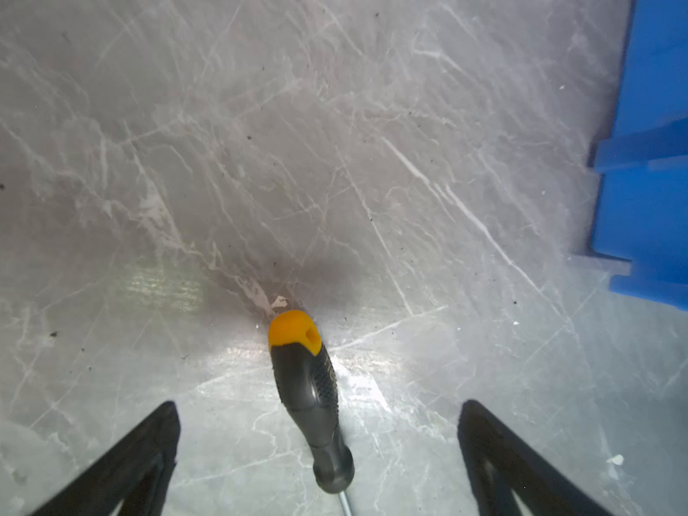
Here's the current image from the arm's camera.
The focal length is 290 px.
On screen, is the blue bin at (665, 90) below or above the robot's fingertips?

above

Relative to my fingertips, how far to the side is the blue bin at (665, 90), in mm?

right: 165 millimetres

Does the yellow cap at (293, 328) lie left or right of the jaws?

left

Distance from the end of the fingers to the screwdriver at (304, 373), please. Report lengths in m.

0.030 metres

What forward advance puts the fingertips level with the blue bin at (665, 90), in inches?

3.6 inches

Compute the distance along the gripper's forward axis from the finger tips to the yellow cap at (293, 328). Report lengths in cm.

3.8 centimetres

